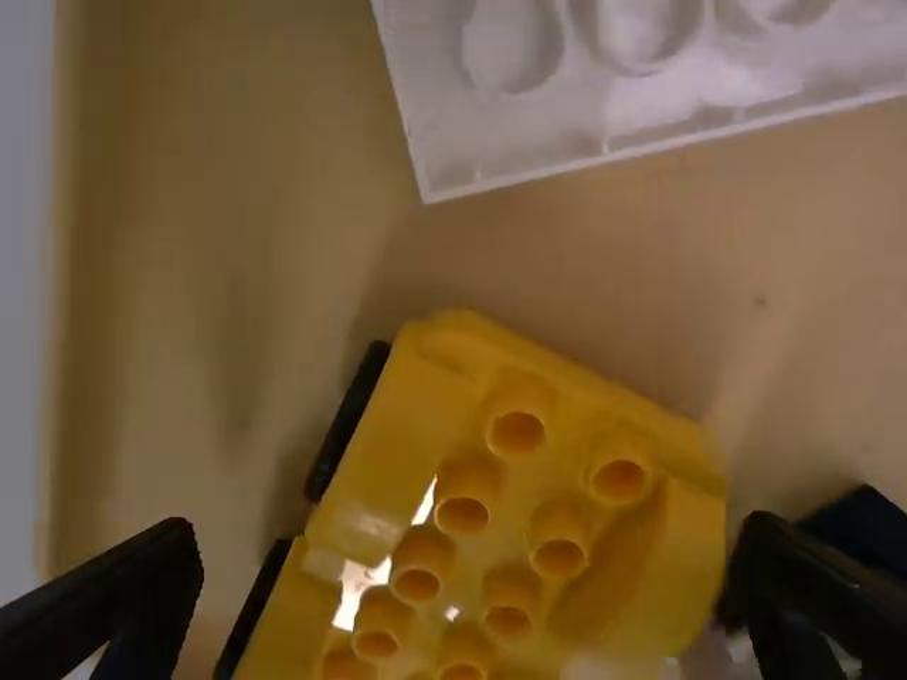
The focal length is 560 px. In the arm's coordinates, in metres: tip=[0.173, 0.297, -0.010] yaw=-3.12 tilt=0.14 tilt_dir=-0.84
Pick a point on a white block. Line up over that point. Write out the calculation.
White block: pixel (652, 72)
Where the gripper would land: (468, 546)
Gap right in the image ≈ 0.023 m
Gap up in the image ≈ 0.074 m
Image right, in the arm's axes = (cos(yaw), sin(yaw)) = (cos(-3.12), sin(-3.12)) = (-1.000, -0.022)
Image up, in the arm's axes = (-sin(yaw), cos(yaw)) = (0.022, -1.000)
Move = gap right * image right + gap up * image up = 0.023 * (-1.000, -0.022) + 0.074 * (0.022, -1.000) = (-0.021, -0.075) m
New position = tip + move = (0.173, 0.297) + (-0.021, -0.075) = (0.152, 0.222) m
Distance to move = sqrt((-0.021)^2 + (-0.075)^2) = 0.078 m
Lined up before moving (within 0.02 m)? 0.078 >= 0.02, so no
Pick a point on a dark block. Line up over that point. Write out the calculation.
Dark block: pixel (860, 531)
Where the gripper would land: (468, 546)
Gap right in the image ≈ 0.072 m
Gap up in the image ≈ -0.004 m
Image right, in the arm's axes = (cos(yaw), sin(yaw)) = (cos(-3.12), sin(-3.12)) = (-1.000, -0.022)
Image up, in the arm's axes = (-sin(yaw), cos(yaw)) = (0.022, -1.000)
Move = gap right * image right + gap up * image up = 0.072 * (-1.000, -0.022) + (-0.004) * (0.022, -1.000) = (-0.072, 0.002) m
New position = tip + move = (0.173, 0.297) + (-0.072, 0.002) = (0.101, 0.299) m
Distance to move = sqrt((-0.072)^2 + 0.002^2) = 0.072 m
Lined up before moving (within 0.02 m)? 0.072 >= 0.02, so no
